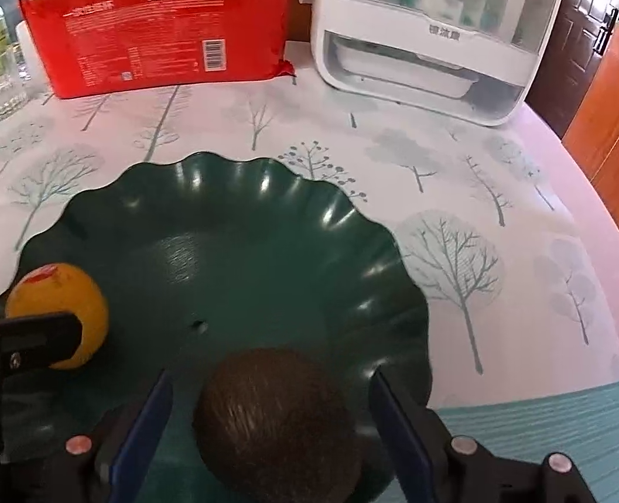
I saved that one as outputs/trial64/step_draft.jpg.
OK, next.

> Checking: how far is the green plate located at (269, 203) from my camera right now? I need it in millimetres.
~229 millimeters.
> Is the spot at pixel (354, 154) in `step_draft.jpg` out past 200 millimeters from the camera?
Yes.
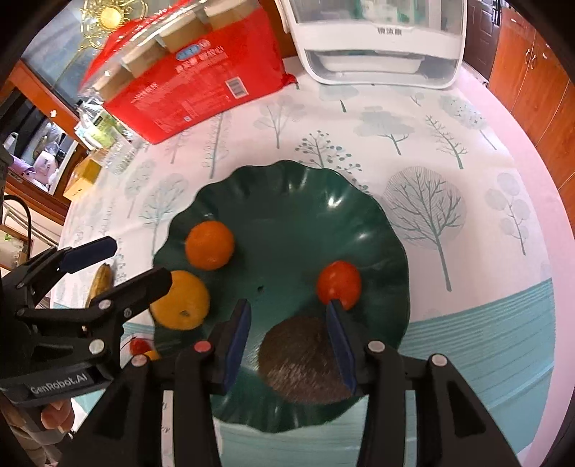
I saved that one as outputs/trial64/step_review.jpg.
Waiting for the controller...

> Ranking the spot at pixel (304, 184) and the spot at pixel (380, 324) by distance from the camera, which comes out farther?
The spot at pixel (304, 184).
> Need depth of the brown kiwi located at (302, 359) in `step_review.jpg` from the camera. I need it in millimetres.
~115 millimeters.
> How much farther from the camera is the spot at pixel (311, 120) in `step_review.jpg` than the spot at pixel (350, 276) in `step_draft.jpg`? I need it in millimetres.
46 millimeters.
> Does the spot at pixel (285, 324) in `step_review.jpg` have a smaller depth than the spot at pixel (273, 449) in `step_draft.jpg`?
No.
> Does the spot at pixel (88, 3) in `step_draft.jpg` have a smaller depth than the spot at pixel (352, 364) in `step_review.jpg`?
No.
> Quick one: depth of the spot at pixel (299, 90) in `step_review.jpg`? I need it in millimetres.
~279 millimeters.
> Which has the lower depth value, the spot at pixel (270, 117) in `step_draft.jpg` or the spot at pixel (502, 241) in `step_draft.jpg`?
The spot at pixel (502, 241) in `step_draft.jpg`.
